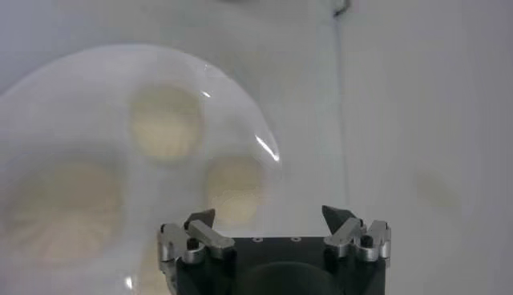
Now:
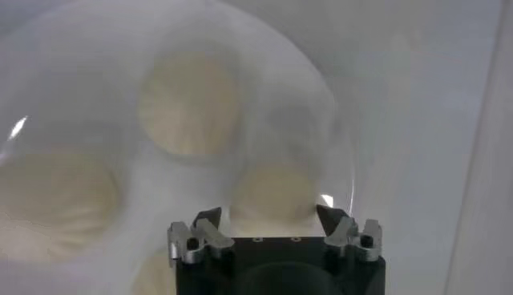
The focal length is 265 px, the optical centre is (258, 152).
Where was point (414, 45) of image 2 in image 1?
[300, 80]
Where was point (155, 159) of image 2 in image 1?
[144, 165]
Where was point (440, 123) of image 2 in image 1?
[324, 128]
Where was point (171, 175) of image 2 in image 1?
[157, 176]
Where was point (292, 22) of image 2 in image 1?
[227, 66]
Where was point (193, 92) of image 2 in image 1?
[168, 113]
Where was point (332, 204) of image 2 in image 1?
[271, 186]
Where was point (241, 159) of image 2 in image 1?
[206, 160]
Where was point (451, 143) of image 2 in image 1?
[332, 140]
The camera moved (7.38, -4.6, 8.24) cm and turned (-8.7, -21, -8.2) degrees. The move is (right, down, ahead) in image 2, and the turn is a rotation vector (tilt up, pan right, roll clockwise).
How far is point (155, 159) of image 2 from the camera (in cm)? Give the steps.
In image 1: (144, 165)
Lens distortion: small
Without the rotation = (144, 165) rotated by (8.7, 21, 8.2) degrees = (249, 116)
Disparity in x = 249 - 155 = 94 px
Pixels from centre = 249 - 258 = -9 px
Depth = (focal length * move right - pixels from centre * move ahead) / disparity = (265 * 7.38 - (-9) * 8.24) / 94 = (1955.7 - (-74.16)) / 94 = 2029.86 / 94 = 21.6 cm
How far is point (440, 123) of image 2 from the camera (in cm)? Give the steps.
In image 1: (324, 128)
Lens distortion: small
Without the rotation = (324, 128) rotated by (8.7, 21, 8.2) degrees = (454, 98)
Disparity in y = 98 - 123 = -25 px
Pixels from centre = 98 - 152 = -54 px
Depth = (focal length * move down - pixels from centre * move ahead) / disparity = (265 * (-4.6) - (-54) * 8.24) / (-25) = (-1219 - (-444.96)) / (-25) = -774.04 / (-25) = 31.0 cm
